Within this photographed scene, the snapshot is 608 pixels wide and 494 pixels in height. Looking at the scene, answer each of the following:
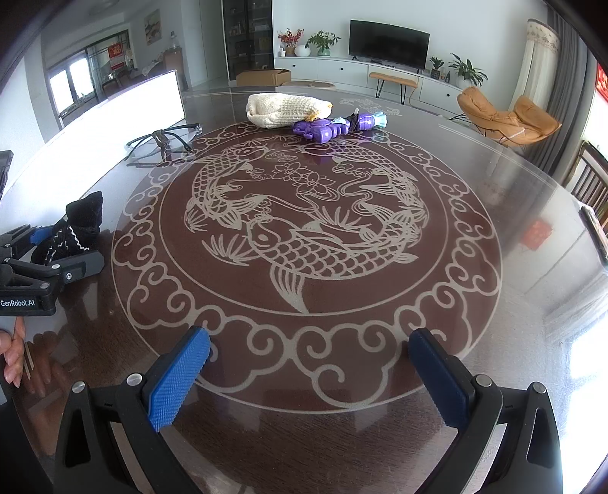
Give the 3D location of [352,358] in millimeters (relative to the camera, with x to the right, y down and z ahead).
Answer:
(24, 54, 104)

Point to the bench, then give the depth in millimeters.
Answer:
(396,78), 1798 millimeters

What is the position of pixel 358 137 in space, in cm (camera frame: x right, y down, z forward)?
(6.5, -13.3, 25.6)

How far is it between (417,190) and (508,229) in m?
0.106

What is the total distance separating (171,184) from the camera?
20.3cm

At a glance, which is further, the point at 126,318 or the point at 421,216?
the point at 421,216

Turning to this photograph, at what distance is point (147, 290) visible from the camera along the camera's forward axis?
0.420 ft

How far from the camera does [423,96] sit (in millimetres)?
1886

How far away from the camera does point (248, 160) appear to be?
0.220 meters

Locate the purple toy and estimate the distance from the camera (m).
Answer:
(323, 131), 0.219 m

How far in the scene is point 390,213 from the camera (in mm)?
169

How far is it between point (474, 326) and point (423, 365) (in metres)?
0.056

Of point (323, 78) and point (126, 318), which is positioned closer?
point (126, 318)

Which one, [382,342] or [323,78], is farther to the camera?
[323,78]

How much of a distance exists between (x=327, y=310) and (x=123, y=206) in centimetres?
22.3

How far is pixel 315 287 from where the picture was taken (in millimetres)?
130

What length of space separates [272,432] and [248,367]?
35 mm

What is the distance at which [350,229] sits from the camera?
0.519 ft

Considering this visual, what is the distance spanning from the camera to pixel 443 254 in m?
0.144
